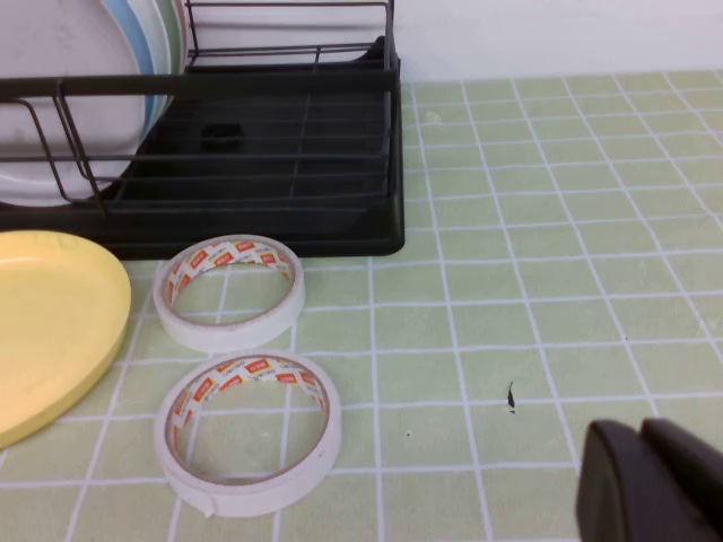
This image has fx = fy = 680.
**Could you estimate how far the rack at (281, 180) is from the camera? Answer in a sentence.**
It's 0.466 metres away.

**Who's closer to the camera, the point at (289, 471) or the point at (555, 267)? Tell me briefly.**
The point at (289, 471).

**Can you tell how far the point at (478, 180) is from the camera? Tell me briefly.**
Close to 0.512 metres.

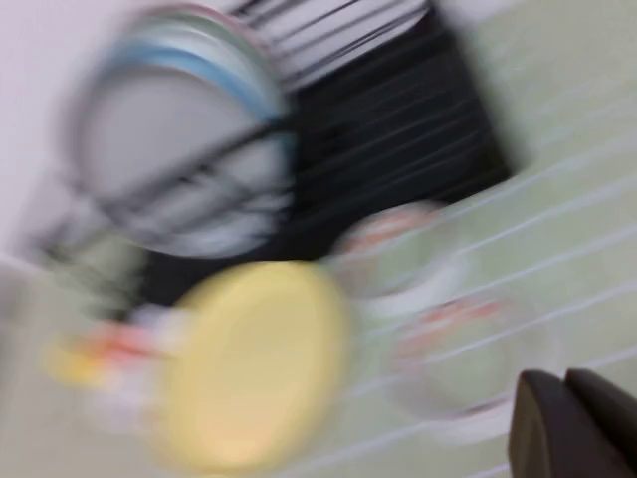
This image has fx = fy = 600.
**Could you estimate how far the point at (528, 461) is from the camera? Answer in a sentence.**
It's 0.106 metres away.

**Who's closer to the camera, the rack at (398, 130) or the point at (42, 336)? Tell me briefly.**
The rack at (398, 130).

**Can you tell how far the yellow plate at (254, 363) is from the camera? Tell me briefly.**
Close to 0.445 metres.

